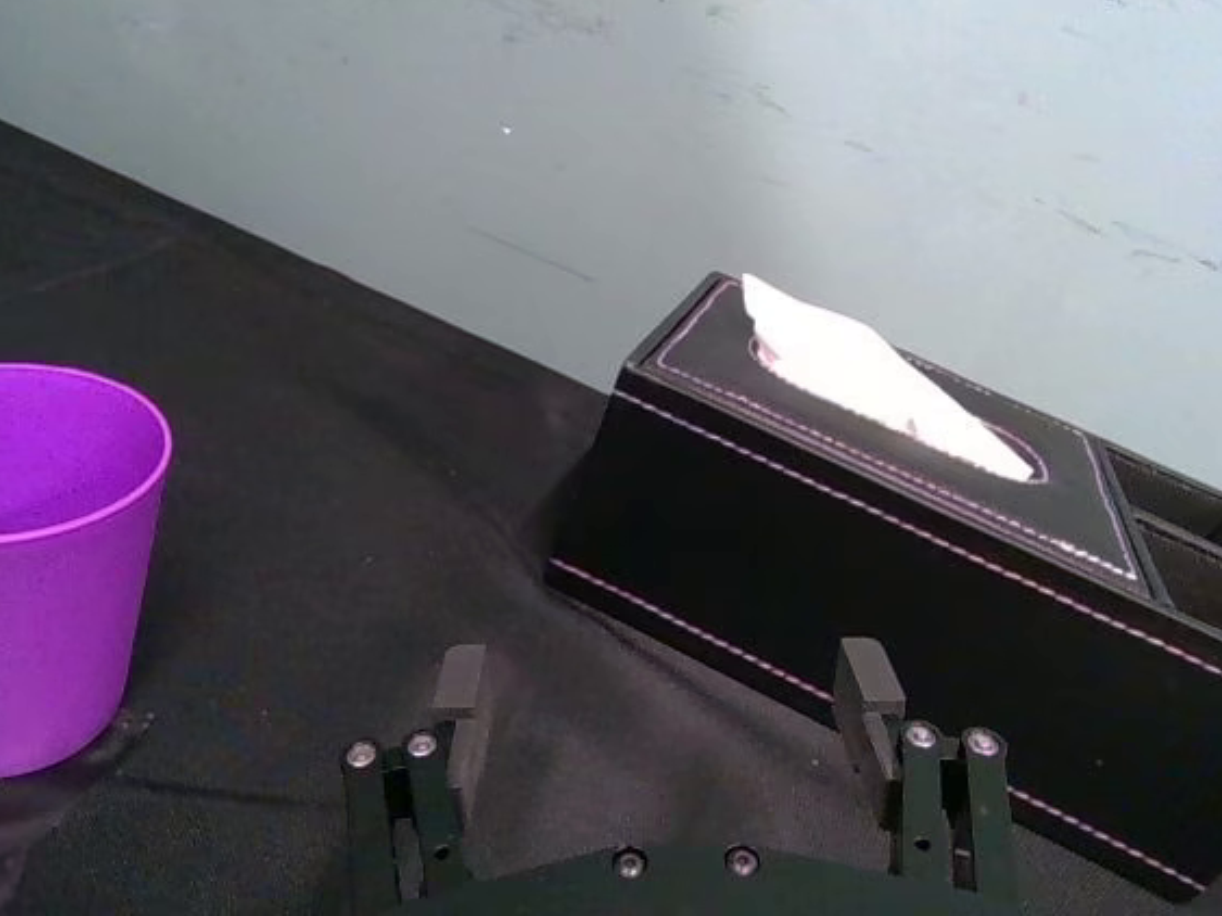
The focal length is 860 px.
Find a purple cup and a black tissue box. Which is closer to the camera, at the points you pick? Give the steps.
Purple cup: pixel (27, 558), depth: about 16.0 cm
Black tissue box: pixel (884, 593), depth: about 26.9 cm
Comparison: 16.0 < 26.9
Answer: purple cup
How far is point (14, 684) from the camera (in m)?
0.18
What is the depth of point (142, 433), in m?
0.20
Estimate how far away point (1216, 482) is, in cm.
62.1
